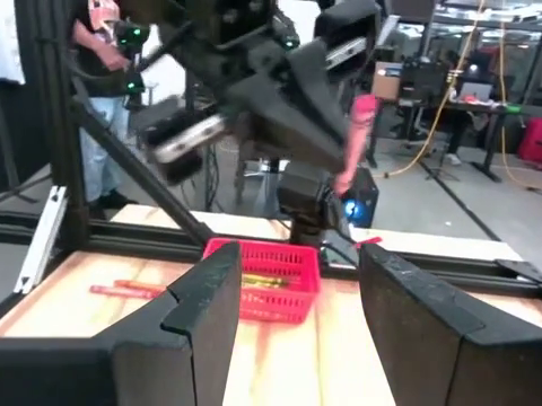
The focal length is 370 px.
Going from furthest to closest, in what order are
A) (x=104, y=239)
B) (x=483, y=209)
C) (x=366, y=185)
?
1. (x=483, y=209)
2. (x=366, y=185)
3. (x=104, y=239)

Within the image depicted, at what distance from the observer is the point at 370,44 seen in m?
0.27

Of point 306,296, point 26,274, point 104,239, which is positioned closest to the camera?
point 306,296

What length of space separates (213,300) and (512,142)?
5.02 m

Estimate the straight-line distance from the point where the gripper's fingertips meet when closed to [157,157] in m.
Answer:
0.14

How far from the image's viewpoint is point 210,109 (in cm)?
23.2

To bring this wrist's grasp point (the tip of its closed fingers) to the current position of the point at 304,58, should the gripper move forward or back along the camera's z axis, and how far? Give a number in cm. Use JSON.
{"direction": "forward", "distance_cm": 11.2}

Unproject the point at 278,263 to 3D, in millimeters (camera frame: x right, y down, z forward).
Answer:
(11, 88, 538)

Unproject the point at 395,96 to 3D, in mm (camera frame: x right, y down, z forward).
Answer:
(1244, -1065, 3636)

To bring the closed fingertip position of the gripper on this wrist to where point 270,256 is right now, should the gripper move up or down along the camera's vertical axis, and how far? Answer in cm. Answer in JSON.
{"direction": "down", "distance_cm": 6.0}

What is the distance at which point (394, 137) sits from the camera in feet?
14.06

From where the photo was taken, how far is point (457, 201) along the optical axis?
10.746ft

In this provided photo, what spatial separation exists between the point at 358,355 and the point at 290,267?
15.8 cm

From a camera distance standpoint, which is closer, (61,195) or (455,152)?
(61,195)

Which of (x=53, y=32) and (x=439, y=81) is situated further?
(x=439, y=81)

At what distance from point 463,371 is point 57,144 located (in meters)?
0.56

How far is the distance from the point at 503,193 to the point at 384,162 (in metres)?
1.22

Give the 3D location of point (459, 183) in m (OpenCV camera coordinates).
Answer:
(1.965, -0.207, 3.806)

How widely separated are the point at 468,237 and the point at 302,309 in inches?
101.54

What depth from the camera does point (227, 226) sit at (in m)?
0.70

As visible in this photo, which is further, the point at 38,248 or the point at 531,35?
the point at 531,35

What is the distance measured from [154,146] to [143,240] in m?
0.42

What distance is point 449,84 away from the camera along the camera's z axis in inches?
140.03

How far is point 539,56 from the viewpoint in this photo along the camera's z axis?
12.389 feet

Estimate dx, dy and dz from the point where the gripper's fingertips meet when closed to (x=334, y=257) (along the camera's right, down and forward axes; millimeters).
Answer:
(88, 67, 460)

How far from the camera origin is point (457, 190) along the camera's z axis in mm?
3607

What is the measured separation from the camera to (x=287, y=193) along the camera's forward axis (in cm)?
52.1
